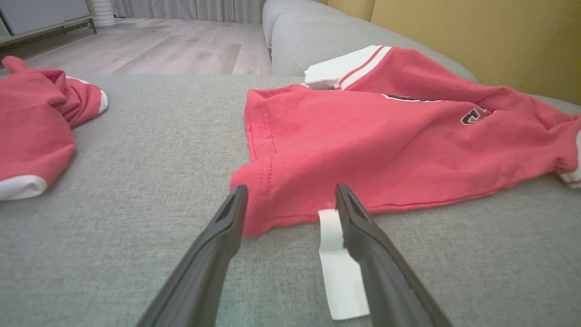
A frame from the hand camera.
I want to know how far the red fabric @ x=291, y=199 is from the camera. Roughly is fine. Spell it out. one hundred thirty-five millimetres
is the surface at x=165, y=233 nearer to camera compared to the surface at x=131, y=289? no
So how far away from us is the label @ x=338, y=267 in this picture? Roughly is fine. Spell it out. one hundred nineteen millimetres
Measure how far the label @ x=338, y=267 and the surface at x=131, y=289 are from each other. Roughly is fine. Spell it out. one hundred five millimetres
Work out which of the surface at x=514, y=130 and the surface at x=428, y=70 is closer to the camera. the surface at x=514, y=130
